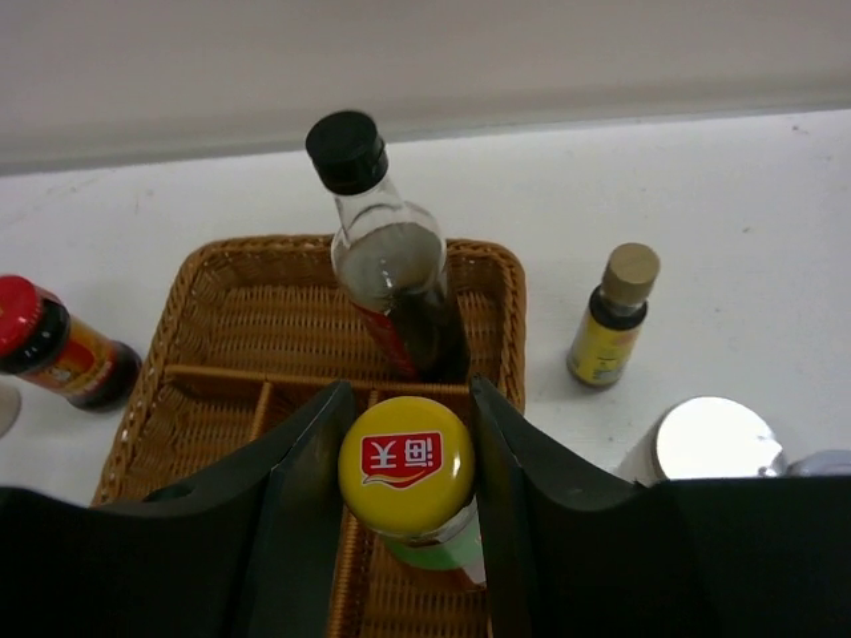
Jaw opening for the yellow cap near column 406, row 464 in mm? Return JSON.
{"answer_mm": 30}
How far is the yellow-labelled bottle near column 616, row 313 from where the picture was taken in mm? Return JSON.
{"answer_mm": 323}
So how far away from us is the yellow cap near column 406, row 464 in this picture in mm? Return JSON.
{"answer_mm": 110}
